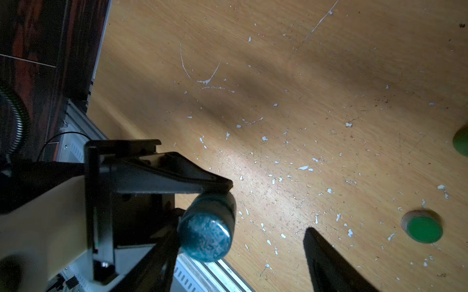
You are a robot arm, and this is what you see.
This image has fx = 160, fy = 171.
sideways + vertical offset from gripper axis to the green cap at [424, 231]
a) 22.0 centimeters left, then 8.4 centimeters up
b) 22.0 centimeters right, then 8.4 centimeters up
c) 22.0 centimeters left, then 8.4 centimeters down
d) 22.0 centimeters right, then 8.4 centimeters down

d

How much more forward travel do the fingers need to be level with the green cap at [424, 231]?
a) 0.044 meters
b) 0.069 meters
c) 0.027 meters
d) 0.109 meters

b

